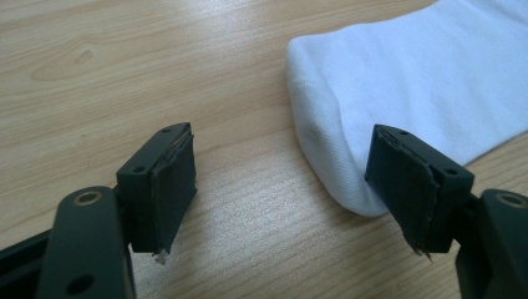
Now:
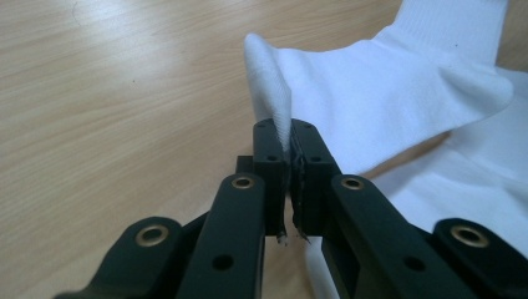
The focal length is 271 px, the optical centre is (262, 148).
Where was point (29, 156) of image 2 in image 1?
[213, 171]
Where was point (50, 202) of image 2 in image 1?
[254, 269]
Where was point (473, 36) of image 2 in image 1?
out of view
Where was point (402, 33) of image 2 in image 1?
out of view
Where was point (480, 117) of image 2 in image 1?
out of view
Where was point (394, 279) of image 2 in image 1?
on the gripper
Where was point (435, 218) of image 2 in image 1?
out of view
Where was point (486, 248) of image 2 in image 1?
on the gripper
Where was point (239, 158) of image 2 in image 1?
on the gripper
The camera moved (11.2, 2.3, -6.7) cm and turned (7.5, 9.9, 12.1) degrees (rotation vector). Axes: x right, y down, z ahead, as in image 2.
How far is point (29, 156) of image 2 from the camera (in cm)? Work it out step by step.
In image 1: (213, 171)
Lens distortion: small
With the camera's turn undone = (213, 171) rotated by (-7.5, -9.9, -12.1) degrees = (171, 225)
Parallax in x = 171 - 29 = 142 px
Pixels from centre = 171 - 262 = -91 px
Depth = (focal length * move right - pixels from centre * move ahead) / parallax = (271 * 11.2 - (-91) * (-6.7)) / 142 = (3035.2 - 609.7) / 142 = 2425.5 / 142 = 17.1 cm
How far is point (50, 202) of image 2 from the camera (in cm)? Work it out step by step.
In image 1: (254, 269)
Lens distortion: small
With the camera's turn undone = (254, 269) rotated by (-7.5, -9.9, -12.1) degrees = (236, 320)
Parallax in x = 236 - 50 = 186 px
Pixels from centre = 236 - 262 = -26 px
Depth = (focal length * move right - pixels from centre * move ahead) / parallax = (271 * 11.2 - (-26) * (-6.7)) / 186 = (3035.2 - 174.2) / 186 = 2861 / 186 = 15.4 cm
